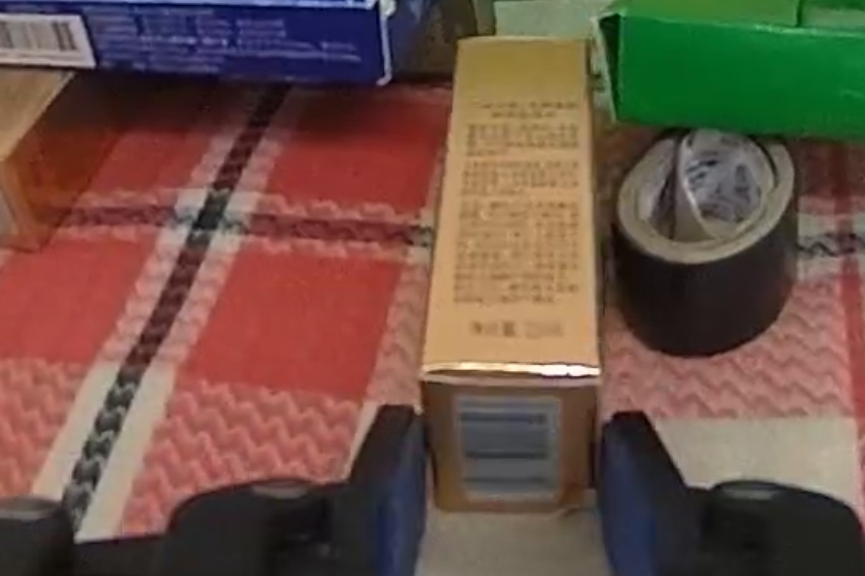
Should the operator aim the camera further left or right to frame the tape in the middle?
right
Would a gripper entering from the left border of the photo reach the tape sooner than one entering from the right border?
no
